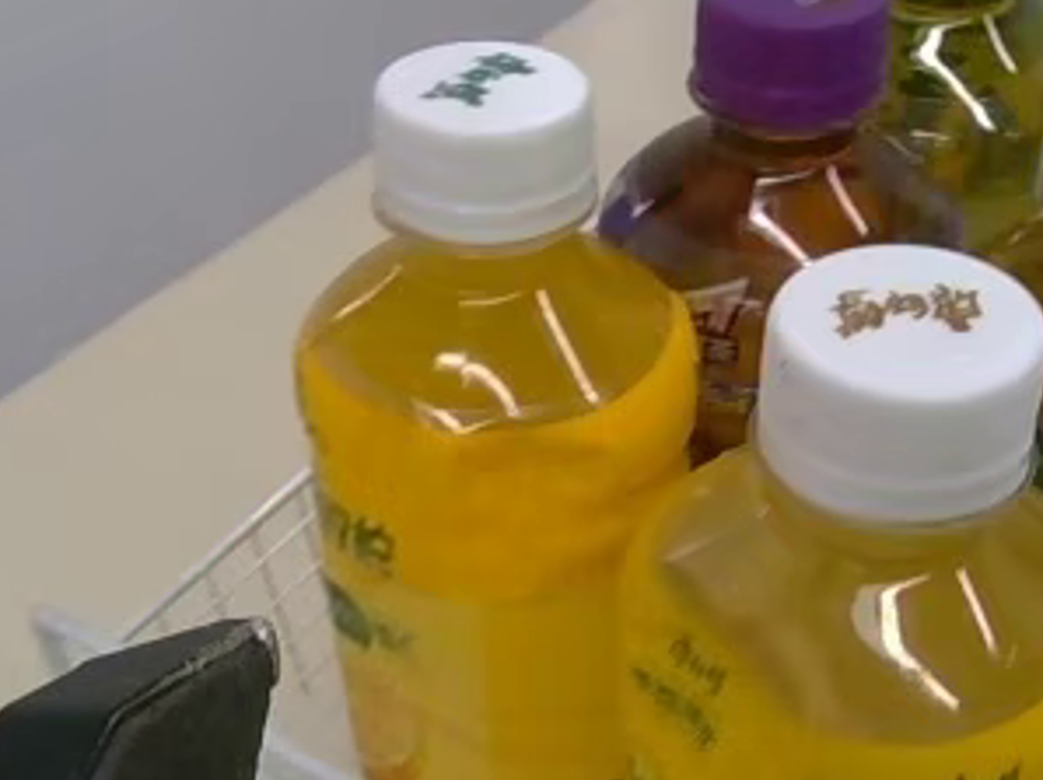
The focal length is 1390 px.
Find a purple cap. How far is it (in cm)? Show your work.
Location: (792, 19)
Opposite edges: (699, 29), (887, 46)
Size in pixels = √((887 − 699)² + (46 − 29)²) = 189 px
Real size ≈ 3.0 cm
Depth = focal length × real size / size in pixels = 1390 × 3.0 / 189 = 22.1 cm
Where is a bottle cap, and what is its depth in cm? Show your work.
Location: (901, 372)
Opposite edges: (764, 368), (1042, 401)
Size in pixels = √((1042 − 764)² + (401 − 368)²) = 280 px
Real size ≈ 3.1 cm
Depth = focal length × real size / size in pixels = 1390 × 3.1 / 280 = 15.4 cm
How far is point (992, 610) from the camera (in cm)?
16.3
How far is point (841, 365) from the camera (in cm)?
14.8
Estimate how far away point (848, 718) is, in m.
0.160
